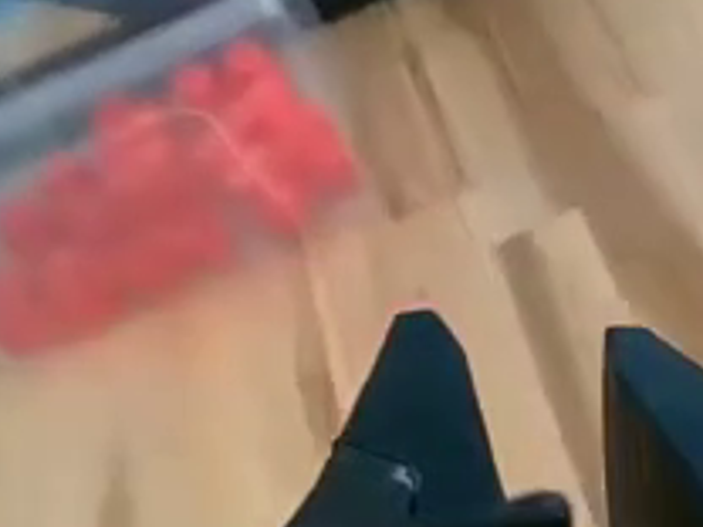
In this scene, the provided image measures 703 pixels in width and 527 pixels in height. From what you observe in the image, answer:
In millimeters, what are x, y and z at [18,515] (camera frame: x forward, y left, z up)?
(531, 147, -112)

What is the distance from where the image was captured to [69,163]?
0.50 meters

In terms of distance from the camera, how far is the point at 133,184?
1.704ft

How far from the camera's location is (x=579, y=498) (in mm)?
412

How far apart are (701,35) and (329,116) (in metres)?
0.19

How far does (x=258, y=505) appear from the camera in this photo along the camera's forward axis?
0.48 meters

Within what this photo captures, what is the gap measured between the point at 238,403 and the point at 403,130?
6.65 inches

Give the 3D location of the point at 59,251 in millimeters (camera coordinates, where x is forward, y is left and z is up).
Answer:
(547, 136, 7)

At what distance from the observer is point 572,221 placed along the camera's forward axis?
497mm

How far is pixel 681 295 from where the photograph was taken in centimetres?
44.8

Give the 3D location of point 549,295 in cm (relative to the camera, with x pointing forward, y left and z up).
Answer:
(47.8, -8.8, -1.4)

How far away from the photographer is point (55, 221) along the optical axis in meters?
0.53

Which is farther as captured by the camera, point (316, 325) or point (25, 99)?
point (316, 325)

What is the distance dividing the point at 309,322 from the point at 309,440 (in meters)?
0.06

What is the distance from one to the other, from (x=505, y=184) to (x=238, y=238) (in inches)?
5.37

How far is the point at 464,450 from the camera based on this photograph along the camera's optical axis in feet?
0.26

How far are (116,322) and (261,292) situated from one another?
0.08m

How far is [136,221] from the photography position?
540 millimetres

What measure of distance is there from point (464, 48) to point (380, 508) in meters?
0.55
